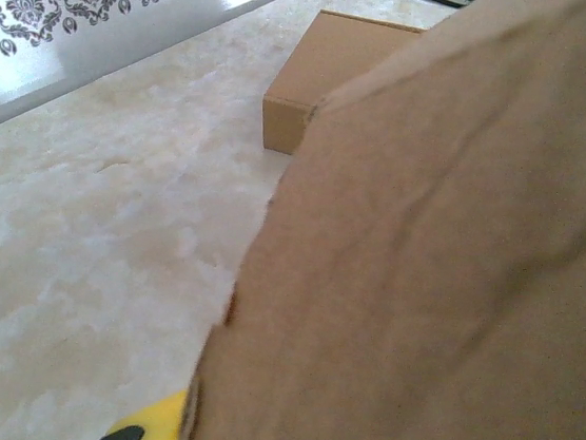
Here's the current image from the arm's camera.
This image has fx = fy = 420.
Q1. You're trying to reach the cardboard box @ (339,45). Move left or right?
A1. right

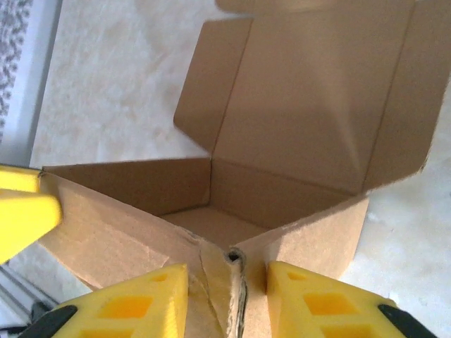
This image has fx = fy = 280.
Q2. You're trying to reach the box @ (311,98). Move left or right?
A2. right

